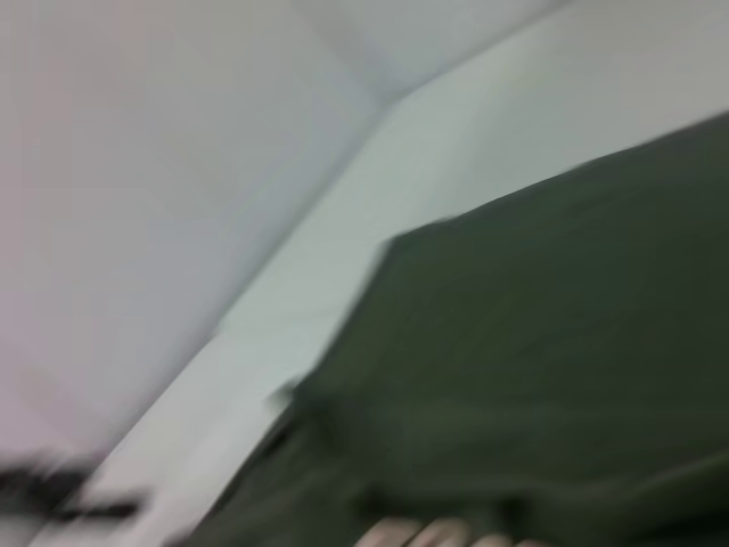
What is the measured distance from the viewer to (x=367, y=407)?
515mm

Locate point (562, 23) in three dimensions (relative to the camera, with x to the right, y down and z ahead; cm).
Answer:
(25.4, -33.4, 92.5)

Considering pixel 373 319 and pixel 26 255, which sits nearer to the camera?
pixel 373 319

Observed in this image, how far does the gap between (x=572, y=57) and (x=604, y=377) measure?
539 mm

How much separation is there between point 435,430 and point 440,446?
0.053 ft

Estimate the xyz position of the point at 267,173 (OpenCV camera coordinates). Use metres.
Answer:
(-0.156, -0.153, 1.041)

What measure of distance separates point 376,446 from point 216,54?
2.413ft

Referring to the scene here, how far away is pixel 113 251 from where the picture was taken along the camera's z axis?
34.50 inches

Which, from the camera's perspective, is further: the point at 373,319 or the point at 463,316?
the point at 373,319

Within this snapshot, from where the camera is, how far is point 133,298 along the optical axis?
88.4 cm

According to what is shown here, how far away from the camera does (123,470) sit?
74.5 cm

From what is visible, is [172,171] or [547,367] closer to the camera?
[547,367]

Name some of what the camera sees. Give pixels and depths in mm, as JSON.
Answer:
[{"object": "shirt", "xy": [547, 343], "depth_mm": 432}]

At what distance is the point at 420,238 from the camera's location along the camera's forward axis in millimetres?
696

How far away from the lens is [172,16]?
0.977 m

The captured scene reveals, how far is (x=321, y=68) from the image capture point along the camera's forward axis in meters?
1.131

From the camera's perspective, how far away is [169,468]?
670 mm

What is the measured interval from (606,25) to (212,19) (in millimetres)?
552
